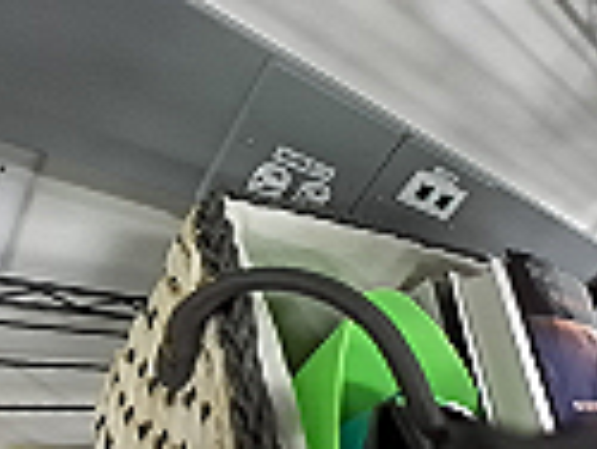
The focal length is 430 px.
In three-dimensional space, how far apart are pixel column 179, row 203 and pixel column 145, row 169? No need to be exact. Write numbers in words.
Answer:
seventy-eight millimetres
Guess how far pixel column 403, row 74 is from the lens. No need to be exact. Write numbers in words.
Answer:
three hundred sixty-five millimetres
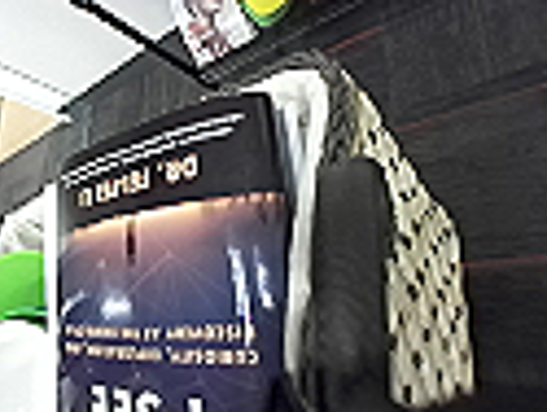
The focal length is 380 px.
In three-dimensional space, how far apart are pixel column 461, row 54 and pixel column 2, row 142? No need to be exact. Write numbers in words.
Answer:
two thousand nine hundred thirty-three millimetres
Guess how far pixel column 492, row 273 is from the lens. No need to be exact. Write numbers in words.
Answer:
seven hundred fifty-three millimetres
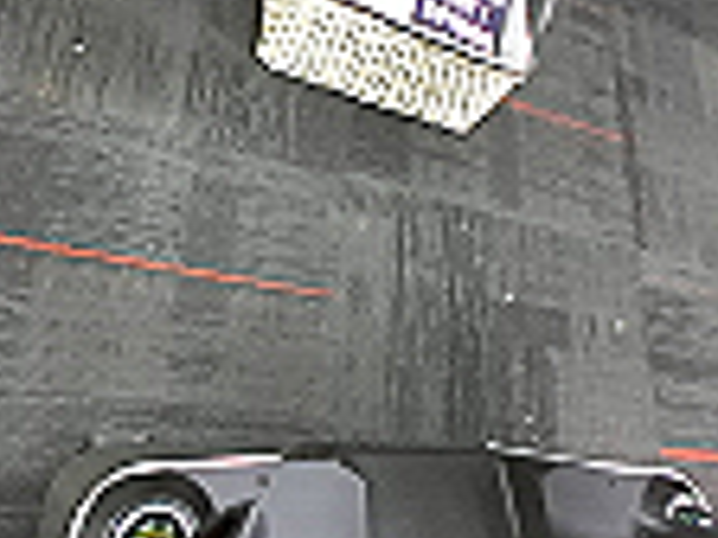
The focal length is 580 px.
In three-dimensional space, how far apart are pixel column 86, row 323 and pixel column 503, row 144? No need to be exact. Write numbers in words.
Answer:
seven hundred eighty-one millimetres
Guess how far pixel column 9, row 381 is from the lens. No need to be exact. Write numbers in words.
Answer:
six hundred thirty-one millimetres
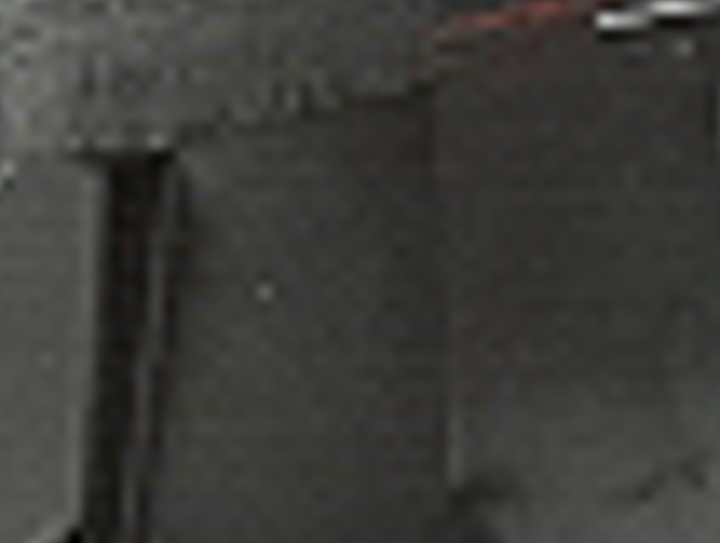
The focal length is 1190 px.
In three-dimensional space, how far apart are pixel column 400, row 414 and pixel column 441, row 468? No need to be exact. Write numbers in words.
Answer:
thirty-three millimetres
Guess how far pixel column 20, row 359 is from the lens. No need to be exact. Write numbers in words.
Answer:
six hundred twelve millimetres
